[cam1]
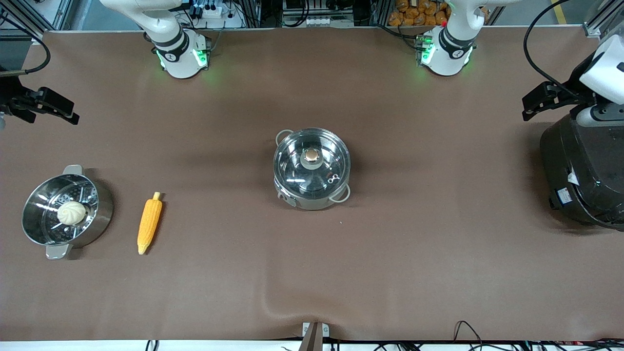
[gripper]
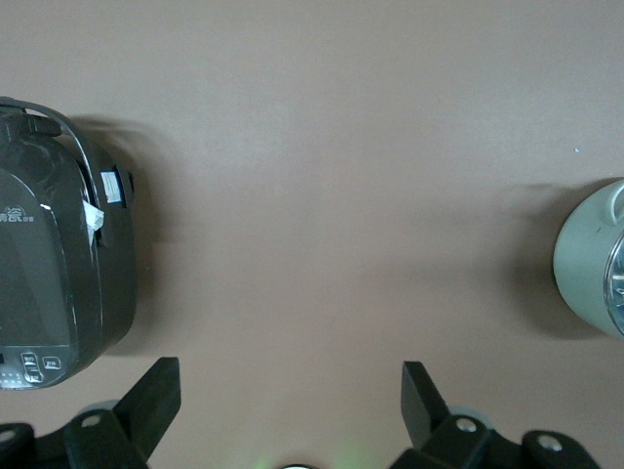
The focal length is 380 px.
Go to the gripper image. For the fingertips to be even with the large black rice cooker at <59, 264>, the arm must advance 304 mm.
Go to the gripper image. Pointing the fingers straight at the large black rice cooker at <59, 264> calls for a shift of 309 mm left and 4 mm up.
